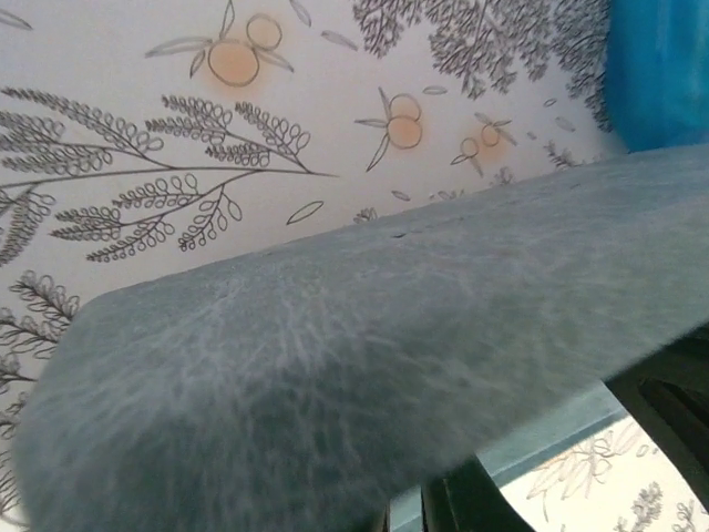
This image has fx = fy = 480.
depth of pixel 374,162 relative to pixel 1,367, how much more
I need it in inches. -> 1.1 in
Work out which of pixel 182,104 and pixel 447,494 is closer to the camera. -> pixel 447,494
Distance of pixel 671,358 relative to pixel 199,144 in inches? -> 4.8 in
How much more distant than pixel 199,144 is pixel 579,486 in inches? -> 2.2 in
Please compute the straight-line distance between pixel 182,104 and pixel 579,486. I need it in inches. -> 7.0 in
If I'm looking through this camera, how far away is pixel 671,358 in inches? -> 4.2 in
